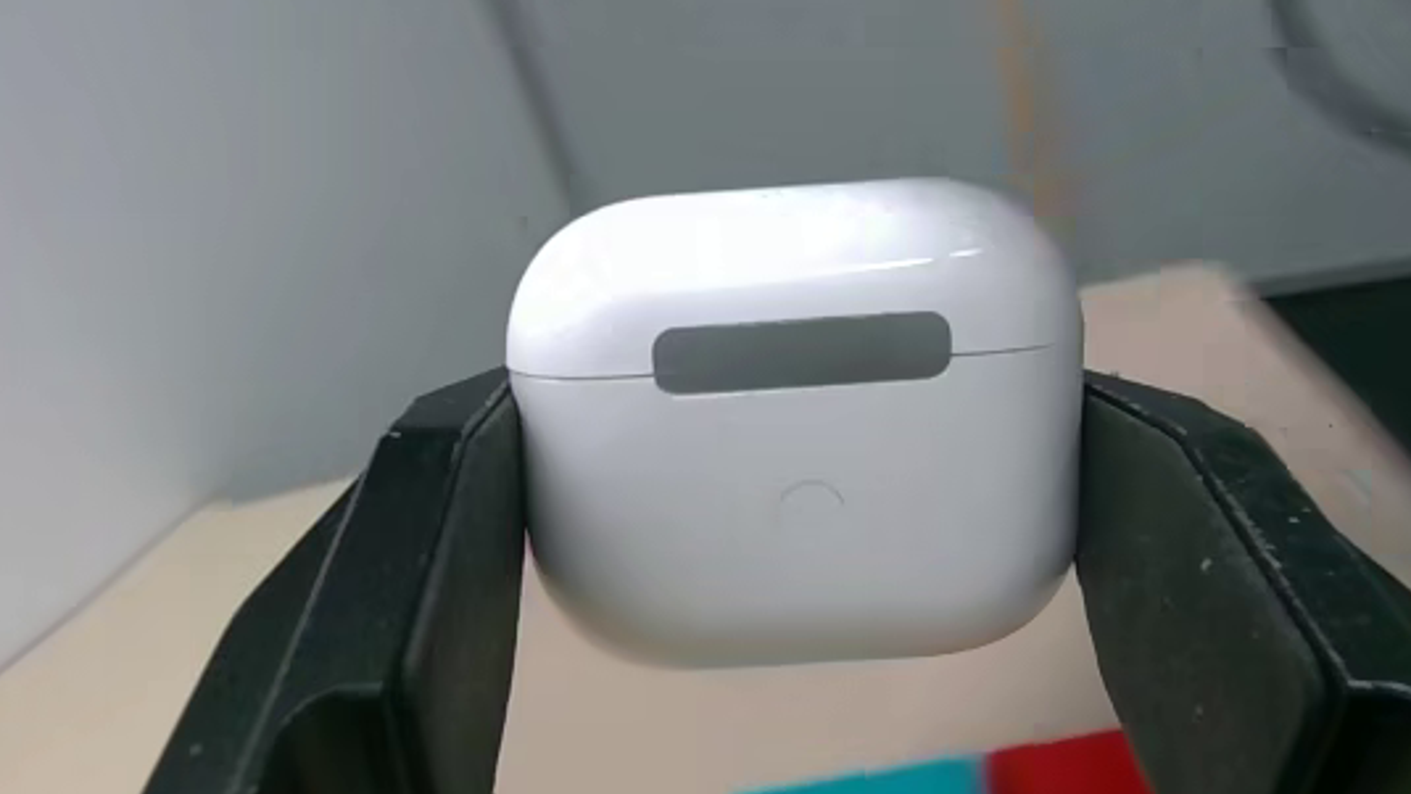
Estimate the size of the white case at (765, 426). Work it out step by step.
Physical size ≈ 4.8 cm
Endpoints: (525, 443), (1081, 406)
Size in the image = √((1081 - 525)² + (443 - 406)²) = 557 px
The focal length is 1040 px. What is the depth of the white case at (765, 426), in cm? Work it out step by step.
Distance from the camera = focal length × physical size / size in the image = 1040 × 4.8 / 557 = 9.0 cm
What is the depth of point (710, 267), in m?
0.088
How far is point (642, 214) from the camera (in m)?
0.091
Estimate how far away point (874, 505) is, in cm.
8.9
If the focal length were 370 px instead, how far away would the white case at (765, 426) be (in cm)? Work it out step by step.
Distance from the camera = focal length × physical size / size in the image = 370 × 4.8 / 557 = 3.2 cm
